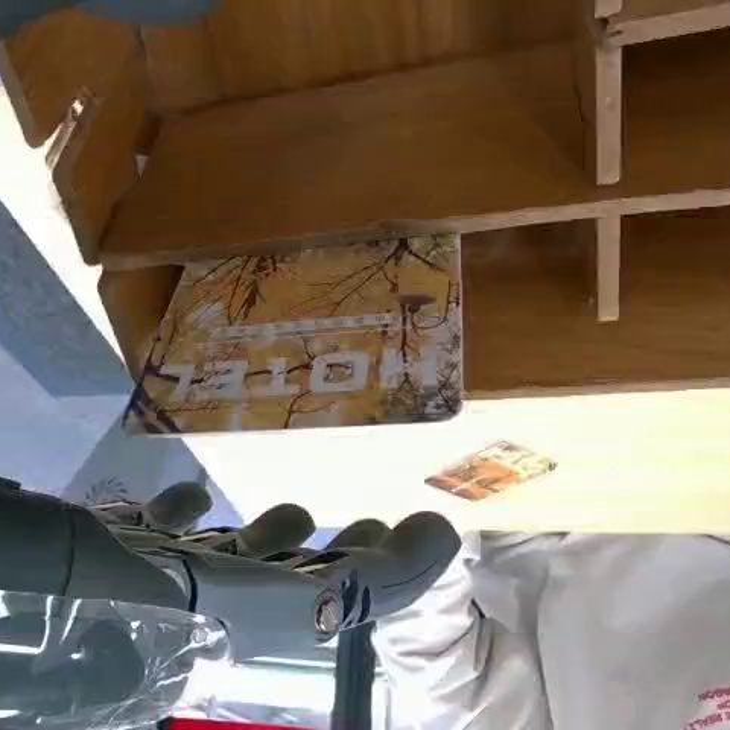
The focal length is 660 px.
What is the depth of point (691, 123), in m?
0.11
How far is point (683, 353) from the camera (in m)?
0.12
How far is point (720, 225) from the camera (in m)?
0.13
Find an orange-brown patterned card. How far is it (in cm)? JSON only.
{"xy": [307, 341], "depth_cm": 10.8}
